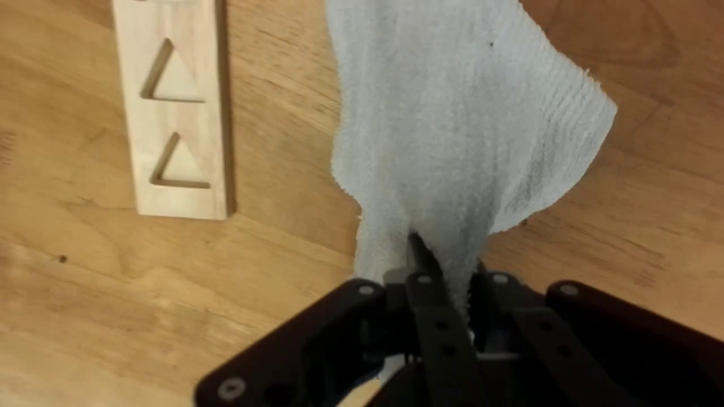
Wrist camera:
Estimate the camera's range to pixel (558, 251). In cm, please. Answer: 25.6 cm
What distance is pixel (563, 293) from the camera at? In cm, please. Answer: 11.3 cm
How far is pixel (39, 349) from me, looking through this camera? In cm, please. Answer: 29.8 cm
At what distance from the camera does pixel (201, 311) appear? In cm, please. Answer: 28.3 cm
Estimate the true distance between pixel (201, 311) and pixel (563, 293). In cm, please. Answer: 24.2 cm
